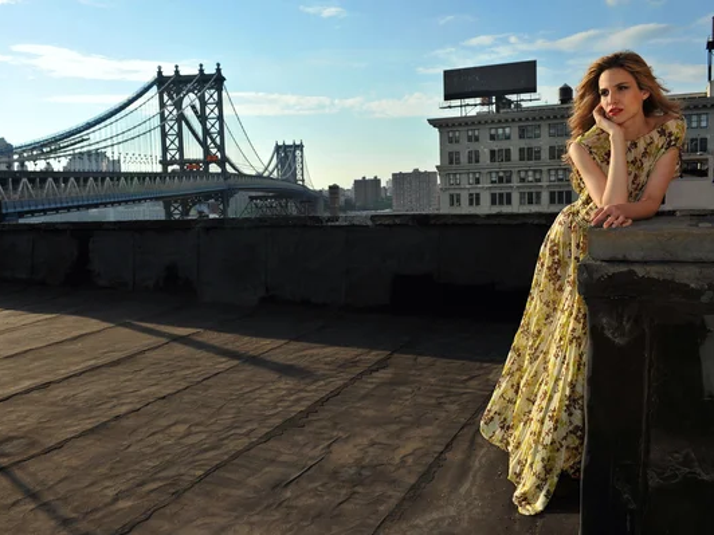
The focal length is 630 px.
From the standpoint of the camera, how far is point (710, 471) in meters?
1.60

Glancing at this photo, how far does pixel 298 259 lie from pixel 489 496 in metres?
3.87

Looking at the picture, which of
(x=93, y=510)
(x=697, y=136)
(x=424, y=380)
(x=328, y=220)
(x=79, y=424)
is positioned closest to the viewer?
(x=93, y=510)

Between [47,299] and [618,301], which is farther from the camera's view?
[47,299]

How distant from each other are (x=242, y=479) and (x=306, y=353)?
187 centimetres

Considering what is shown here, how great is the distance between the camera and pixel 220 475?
2445mm

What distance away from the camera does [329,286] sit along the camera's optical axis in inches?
225

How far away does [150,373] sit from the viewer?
12.5 ft

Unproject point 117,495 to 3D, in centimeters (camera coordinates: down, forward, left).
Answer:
(84, 229, 88)

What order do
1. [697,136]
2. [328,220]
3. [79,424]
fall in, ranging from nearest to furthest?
[79,424]
[328,220]
[697,136]

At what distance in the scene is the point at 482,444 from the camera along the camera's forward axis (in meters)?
2.69

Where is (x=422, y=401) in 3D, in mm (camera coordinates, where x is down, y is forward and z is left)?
(695, 3243, -337)

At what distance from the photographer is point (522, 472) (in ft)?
7.33

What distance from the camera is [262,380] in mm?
3659

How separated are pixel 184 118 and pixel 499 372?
81715 mm

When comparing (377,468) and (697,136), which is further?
(697,136)

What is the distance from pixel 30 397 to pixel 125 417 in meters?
0.72

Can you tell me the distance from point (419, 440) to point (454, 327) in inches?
88.9

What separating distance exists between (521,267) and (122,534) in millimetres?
3767

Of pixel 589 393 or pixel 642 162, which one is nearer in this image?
pixel 589 393

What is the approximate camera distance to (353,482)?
2385mm

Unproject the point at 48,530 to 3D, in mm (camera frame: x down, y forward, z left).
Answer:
(871, 2064, 1020)

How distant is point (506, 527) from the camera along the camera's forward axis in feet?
6.67
